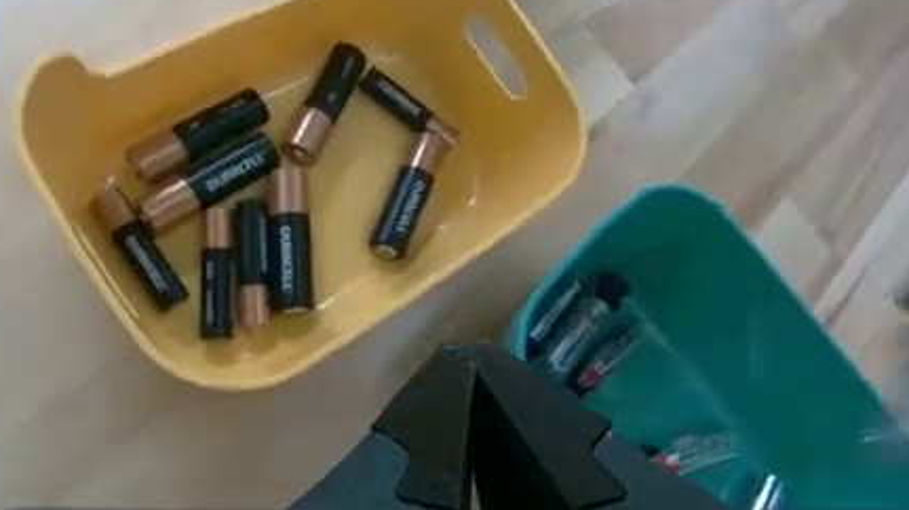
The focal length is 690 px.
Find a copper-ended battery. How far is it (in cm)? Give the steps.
Pixel: (289, 197)
Edges: (285, 167), (293, 312)
Apparent size = √((293 - 285)² + (312 - 167)²) = 145 px
True size ≈ 5.0 cm
Depth = focal length × true size / apparent size = 690 × 5.0 / 145 = 23.8 cm
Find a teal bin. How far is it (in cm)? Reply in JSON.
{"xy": [735, 367], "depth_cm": 26.8}
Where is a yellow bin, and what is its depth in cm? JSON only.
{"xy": [420, 5], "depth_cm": 24.7}
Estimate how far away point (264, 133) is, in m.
0.238
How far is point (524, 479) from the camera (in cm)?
7.4
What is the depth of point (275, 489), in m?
0.219
